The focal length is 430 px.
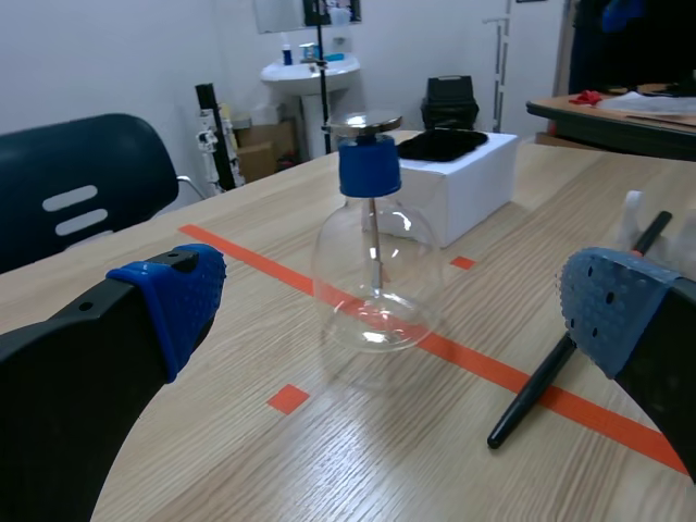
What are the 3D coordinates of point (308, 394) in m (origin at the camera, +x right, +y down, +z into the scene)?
(-0.028, 0.081, 0.276)

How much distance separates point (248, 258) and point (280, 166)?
2.20m

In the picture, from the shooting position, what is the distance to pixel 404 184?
16.90 inches

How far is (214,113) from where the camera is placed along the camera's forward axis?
1849 mm

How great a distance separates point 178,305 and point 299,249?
362 mm

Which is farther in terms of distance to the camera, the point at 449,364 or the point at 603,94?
the point at 603,94

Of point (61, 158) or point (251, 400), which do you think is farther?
point (61, 158)

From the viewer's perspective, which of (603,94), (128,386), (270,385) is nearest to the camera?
(128,386)

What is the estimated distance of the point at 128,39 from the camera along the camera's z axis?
1.80m

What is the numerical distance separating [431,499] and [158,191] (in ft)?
3.29

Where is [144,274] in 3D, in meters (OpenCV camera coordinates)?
(-0.042, 0.001, 0.087)

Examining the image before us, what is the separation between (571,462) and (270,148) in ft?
8.08

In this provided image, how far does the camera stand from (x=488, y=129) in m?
2.53

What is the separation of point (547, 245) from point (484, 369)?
19.6 centimetres

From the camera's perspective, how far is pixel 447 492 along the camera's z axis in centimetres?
21.2

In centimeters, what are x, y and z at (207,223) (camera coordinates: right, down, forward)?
(-18.2, -5.7, 53.9)

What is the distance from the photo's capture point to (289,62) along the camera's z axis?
2.50 meters

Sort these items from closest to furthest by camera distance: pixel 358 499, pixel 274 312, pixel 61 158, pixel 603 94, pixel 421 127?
pixel 358 499 < pixel 274 312 < pixel 61 158 < pixel 603 94 < pixel 421 127

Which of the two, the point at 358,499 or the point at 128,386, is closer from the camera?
the point at 128,386

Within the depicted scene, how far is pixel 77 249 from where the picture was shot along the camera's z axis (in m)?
0.50

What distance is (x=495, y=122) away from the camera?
2.49 metres

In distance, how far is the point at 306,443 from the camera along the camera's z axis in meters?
0.24

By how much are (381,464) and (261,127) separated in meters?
2.55
